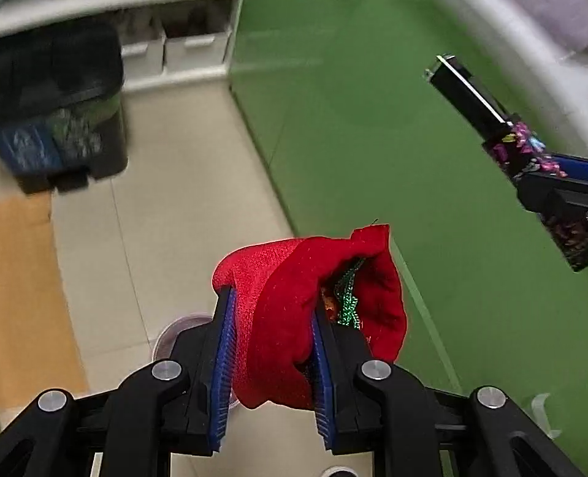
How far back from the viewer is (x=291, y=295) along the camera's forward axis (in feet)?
0.344

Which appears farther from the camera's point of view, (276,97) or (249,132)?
(249,132)

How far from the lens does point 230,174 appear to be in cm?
112.1

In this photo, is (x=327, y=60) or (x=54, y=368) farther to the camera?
(x=54, y=368)

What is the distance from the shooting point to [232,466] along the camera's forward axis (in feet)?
2.566

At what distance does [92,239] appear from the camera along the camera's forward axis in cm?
92.9

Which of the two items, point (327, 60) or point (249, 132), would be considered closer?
point (327, 60)

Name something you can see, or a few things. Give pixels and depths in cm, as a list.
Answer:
- black bin (51, 103): 66.1 cm
- narrow tiled floor (168, 183): 105.8 cm
- crumpled red cloth pouch (297, 312): 10.2 cm

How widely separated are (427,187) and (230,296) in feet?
1.568

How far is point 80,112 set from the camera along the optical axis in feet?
2.372

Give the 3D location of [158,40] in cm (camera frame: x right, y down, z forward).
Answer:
(-41.3, -60.7, 98.9)

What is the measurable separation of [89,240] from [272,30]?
0.735 m

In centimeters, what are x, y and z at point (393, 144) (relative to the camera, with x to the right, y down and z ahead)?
(15.8, -14.4, 56.4)

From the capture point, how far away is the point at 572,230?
0.461 feet

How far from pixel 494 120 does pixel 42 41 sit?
103.4cm

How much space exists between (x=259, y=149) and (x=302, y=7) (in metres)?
0.555

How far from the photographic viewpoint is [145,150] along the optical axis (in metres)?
1.085

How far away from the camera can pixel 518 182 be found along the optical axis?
146 millimetres
